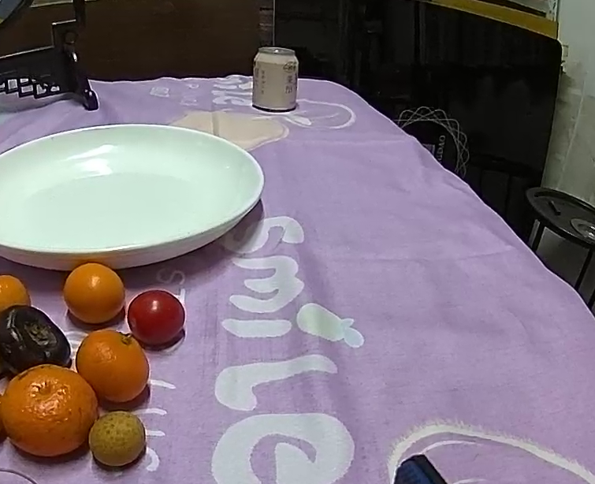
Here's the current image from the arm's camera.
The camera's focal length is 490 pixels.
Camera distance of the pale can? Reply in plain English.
66.8 centimeters.

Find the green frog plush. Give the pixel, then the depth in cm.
I can't find the green frog plush in this picture.

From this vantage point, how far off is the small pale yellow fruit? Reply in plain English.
That's 18.1 centimeters.

